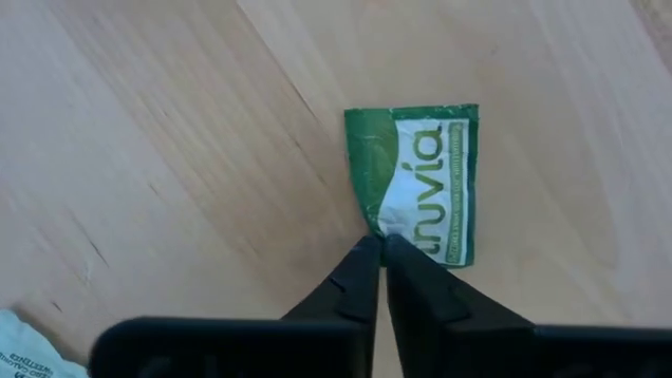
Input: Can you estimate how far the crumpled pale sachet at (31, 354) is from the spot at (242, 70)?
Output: Approx. 11 cm.
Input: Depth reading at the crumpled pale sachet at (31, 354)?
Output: Approx. 10 cm.
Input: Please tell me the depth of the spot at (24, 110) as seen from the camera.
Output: Approx. 9 cm.
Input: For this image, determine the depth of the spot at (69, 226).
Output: Approx. 10 cm.
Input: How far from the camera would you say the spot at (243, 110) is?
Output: Approx. 10 cm.
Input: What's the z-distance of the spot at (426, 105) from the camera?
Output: Approx. 10 cm.
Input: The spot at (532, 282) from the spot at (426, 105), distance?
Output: Approx. 6 cm.
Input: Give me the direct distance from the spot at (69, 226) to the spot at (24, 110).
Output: Approx. 3 cm.
